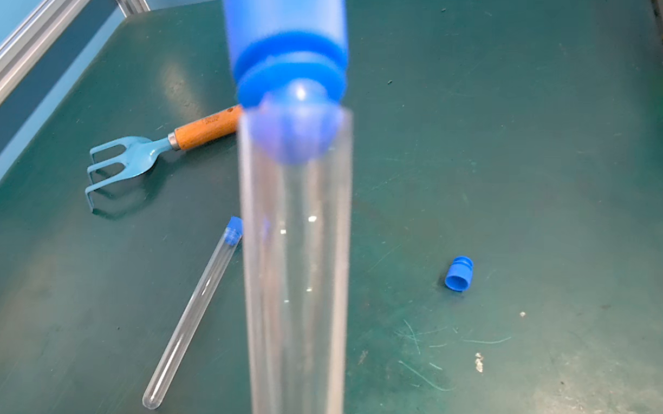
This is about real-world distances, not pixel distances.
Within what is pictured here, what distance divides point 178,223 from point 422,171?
221 mm

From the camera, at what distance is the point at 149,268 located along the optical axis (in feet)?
0.998

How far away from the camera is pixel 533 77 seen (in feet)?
1.201

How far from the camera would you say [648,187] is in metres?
0.280

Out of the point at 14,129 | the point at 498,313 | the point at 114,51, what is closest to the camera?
the point at 498,313

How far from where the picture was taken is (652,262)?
0.247m

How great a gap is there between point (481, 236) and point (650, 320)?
101mm

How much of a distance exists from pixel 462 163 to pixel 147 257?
0.926ft

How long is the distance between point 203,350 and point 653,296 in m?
0.291

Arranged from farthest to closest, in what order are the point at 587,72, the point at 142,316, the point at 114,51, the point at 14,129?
the point at 114,51, the point at 14,129, the point at 587,72, the point at 142,316

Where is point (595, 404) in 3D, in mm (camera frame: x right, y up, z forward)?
(144, -102, 200)

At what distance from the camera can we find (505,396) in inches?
8.16

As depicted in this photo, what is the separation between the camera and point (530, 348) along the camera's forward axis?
222 mm

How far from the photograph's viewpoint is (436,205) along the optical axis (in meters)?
0.298

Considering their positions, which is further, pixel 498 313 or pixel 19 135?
pixel 19 135

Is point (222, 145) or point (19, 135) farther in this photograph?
point (19, 135)

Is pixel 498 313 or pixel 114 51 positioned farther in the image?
pixel 114 51

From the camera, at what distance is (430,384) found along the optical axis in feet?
0.708

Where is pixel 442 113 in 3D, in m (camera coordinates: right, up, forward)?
(0.097, 0.073, 0.358)

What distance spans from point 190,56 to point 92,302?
1.117 feet

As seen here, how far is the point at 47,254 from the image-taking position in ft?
1.101

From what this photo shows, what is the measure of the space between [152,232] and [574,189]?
1.138ft

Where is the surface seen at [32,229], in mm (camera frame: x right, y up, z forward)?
(-321, -22, 362)
